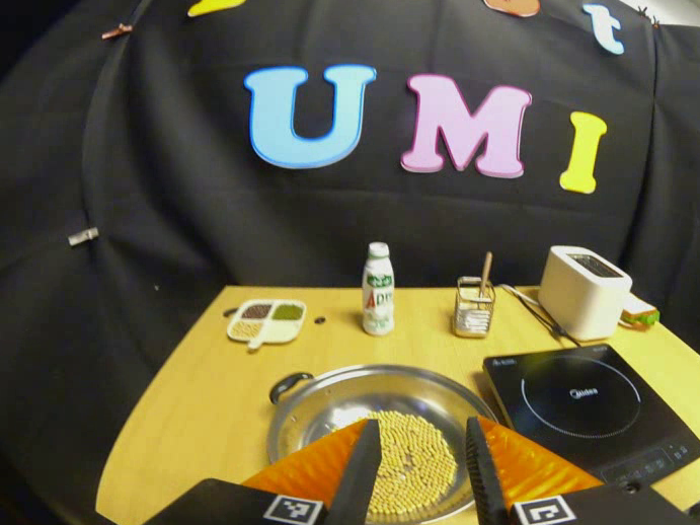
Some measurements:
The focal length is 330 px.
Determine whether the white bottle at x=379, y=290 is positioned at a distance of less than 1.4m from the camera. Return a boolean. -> True
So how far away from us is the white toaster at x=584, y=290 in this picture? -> ~514mm
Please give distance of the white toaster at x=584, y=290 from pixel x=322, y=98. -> ~782mm
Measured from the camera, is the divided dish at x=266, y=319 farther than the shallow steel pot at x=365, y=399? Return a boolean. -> True
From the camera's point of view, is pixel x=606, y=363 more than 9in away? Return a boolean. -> True
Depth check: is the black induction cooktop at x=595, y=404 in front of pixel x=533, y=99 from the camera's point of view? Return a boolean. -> True
